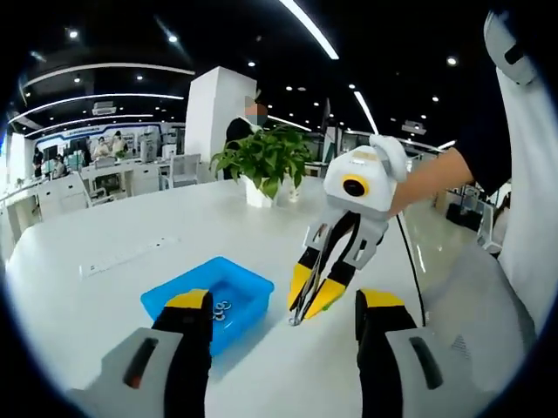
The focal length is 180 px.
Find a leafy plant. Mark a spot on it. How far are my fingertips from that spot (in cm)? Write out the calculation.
Where the fingertips would meet: at (287, 296), depth: about 11.6 cm
Leafy plant: at (268, 154), depth: about 61.5 cm
Ahead = object depth - fingertip depth = 61.5 - 11.6 = 49.9 cm
Right of the fingertips: about -5.4 cm
Down from the fingertips: about -25.0 cm
Total distance = sqrt(ahead^2 + right^2 + down^2) = sqrt(49.9^2 + (-5.4)^2 + (-25.0)^2) = 56.1 cm
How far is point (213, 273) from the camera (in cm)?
29.2
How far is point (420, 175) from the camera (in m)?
0.212
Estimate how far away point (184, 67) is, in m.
2.331
